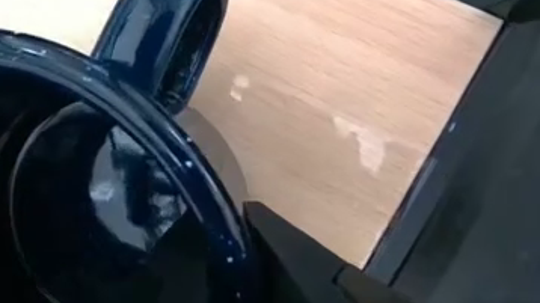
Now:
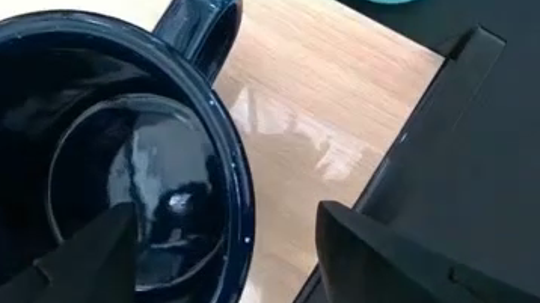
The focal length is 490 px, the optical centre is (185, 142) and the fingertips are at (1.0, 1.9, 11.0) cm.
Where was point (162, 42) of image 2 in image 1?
[105, 69]
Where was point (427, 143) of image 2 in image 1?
[496, 137]
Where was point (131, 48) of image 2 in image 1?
[60, 83]
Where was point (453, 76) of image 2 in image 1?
[530, 50]
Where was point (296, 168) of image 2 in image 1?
[315, 176]
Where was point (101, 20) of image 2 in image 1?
[14, 40]
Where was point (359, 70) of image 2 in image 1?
[388, 44]
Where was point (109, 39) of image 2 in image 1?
[25, 71]
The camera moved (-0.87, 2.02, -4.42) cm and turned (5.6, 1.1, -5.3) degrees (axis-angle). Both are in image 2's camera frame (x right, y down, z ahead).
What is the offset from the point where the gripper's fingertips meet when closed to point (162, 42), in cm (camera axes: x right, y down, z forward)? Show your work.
Same point in image 1: (105, 69)
Lens distortion: small
Without the rotation = (105, 69) rotated by (-5.6, -1.1, 5.3) degrees = (101, 110)
Shift in y = 110 - 42 = 68 px
Pixels from centre = 110 - 142 = -32 px
Depth = (focal length · move down - pixels from centre · move ahead) / shift = (490 · 2.02 - (-32) · (-4.42)) / 68 = (989.8 - 141.44) / 68 = 848.36 / 68 = 12.5 cm
Right of the camera = (x - centre x) · depth / focal length = (162 - 185) · 12.5 / 490 = -0.6 cm
Down from the camera = (y - centre y) · depth / focal length = (42 - 142) · 12.5 / 490 = -2.6 cm
Offset = (right, down, depth) - fingertips = (-0.6, -2.6, 12.5) - (1.0, 1.9, 11.0) = (-1.6, -4.5, 1.5) cm
If I closed now, would that point be between the fingertips? no
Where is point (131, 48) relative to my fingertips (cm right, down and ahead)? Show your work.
Same point in image 1: (60, 83)
Lens distortion: small
Without the rotation = (60, 83) rotated by (-5.6, -1.1, 5.3) degrees = (55, 119)
Shift in x = 55 - 131 = -76 px
Pixels from centre = 55 - 185 = -130 px
Depth = (focal length · move right - pixels from centre · move ahead) / shift = (490 · (-0.87) - (-130) · (-4.42)) / (-76) = (-426.3 - 574.6) / (-76) = -1000.9 / (-76) = 13.2 cm
Right of the camera = (x - centre x) · depth / focal length = (131 - 185) · 13.2 / 490 = -1.5 cm
Down from the camera = (y - centre y) · depth / focal length = (48 - 142) · 13.2 / 490 = -2.5 cm
Offset = (right, down, depth) - fingertips = (-1.5, -2.5, 13.2) - (1.0, 1.9, 11.0) = (-2.5, -4.4, 2.2) cm
If I closed now, would that point be between the fingertips? no
